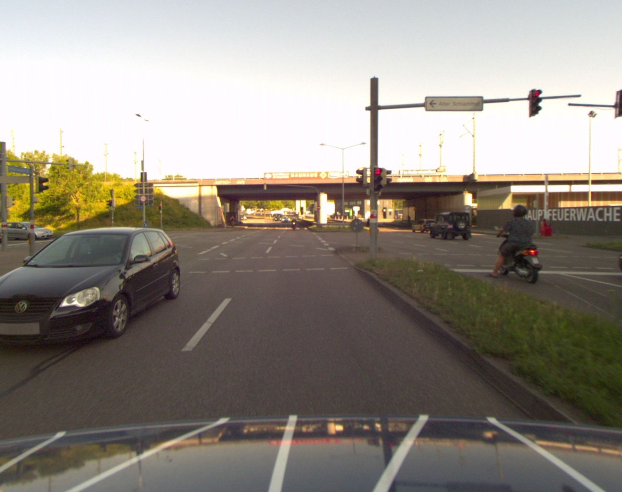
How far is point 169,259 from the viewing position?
24.3ft

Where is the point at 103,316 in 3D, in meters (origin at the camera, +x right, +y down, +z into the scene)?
(-2.57, 0.86, 4.72)

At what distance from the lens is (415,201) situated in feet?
243

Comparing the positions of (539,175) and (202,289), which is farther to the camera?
(539,175)

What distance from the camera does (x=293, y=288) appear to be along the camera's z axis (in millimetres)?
9131

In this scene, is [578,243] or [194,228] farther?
[194,228]

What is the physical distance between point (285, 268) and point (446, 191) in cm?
4995

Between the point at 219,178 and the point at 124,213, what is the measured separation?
14203mm

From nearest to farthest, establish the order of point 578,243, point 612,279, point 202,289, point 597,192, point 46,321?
point 46,321 < point 202,289 < point 612,279 < point 578,243 < point 597,192

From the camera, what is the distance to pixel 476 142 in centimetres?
5144

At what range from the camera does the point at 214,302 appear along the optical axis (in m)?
7.81

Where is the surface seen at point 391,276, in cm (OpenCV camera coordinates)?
(182, 69, 895)

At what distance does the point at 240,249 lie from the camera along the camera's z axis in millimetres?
20225

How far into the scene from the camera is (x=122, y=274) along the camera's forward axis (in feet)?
17.8

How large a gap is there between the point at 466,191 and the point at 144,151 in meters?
42.1

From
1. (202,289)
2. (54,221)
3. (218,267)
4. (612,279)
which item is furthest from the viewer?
(54,221)

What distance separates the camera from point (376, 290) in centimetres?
831

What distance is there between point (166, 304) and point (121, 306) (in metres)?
2.12

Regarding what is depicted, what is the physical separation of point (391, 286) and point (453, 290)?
122 centimetres

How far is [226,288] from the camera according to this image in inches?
361

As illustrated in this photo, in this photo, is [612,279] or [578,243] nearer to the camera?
[612,279]

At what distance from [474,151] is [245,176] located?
31352 millimetres

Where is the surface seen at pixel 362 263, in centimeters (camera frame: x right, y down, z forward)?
(168, 56, 1289)
